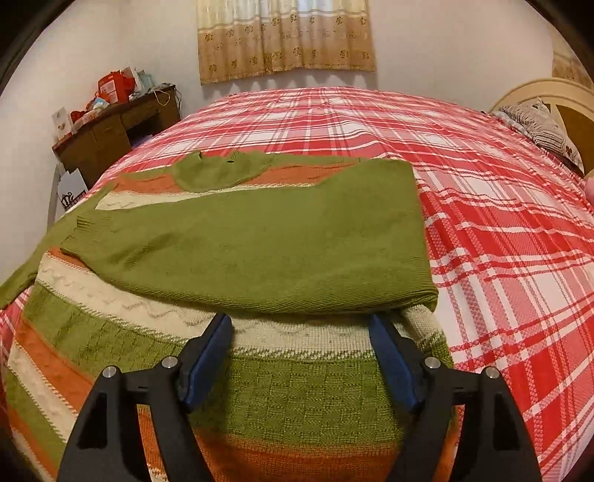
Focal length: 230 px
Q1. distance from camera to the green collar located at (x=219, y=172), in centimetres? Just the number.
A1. 23.8

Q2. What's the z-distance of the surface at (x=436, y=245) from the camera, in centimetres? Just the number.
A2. 15.1

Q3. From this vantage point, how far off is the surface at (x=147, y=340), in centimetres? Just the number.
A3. 10.6

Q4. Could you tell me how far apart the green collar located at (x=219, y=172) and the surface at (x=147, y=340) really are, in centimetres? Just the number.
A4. 19.7

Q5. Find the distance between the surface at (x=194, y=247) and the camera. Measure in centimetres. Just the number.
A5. 15.4

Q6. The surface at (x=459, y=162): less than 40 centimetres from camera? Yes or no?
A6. Yes.

